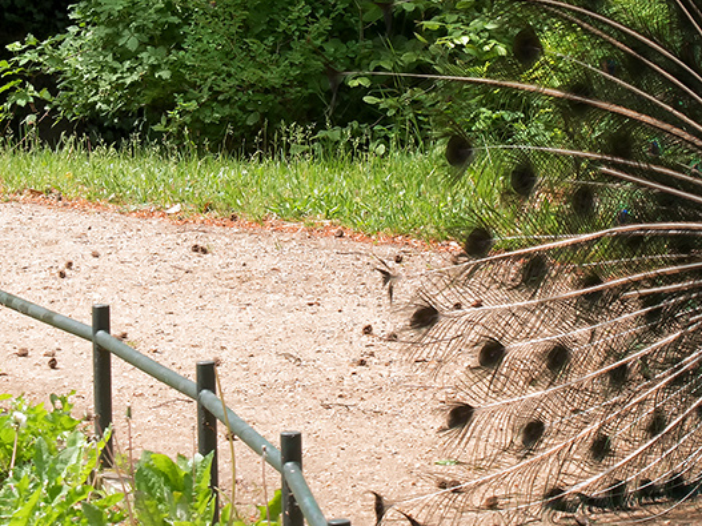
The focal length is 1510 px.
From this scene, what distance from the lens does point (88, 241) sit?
8970 millimetres

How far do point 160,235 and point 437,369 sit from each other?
4.33 meters

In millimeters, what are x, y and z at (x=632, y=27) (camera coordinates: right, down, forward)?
(951, -798, 5071)

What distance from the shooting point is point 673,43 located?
5043 millimetres

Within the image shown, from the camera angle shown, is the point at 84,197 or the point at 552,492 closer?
the point at 552,492

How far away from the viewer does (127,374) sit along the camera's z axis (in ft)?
22.7

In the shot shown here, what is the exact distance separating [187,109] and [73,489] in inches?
283

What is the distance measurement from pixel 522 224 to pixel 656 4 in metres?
0.87

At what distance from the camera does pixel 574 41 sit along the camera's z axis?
5.16 metres

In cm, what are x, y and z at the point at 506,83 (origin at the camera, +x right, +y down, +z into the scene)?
(54, -62, 518)

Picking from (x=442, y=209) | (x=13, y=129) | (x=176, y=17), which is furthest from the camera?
(x=13, y=129)

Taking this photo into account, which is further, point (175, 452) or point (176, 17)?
point (176, 17)

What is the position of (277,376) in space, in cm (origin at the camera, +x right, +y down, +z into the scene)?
(-33, 50, 676)

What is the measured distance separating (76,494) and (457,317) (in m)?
1.36

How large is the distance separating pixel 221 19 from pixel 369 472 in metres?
6.63

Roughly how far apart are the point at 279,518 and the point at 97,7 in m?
8.82

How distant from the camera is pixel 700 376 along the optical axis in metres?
4.94

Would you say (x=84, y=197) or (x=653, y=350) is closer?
(x=653, y=350)

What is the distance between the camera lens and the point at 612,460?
4960mm

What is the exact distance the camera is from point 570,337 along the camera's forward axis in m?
5.00

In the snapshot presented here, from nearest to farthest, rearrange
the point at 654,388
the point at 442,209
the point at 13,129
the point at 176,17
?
the point at 654,388
the point at 442,209
the point at 176,17
the point at 13,129

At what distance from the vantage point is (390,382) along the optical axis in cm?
675

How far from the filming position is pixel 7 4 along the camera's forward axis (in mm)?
15062
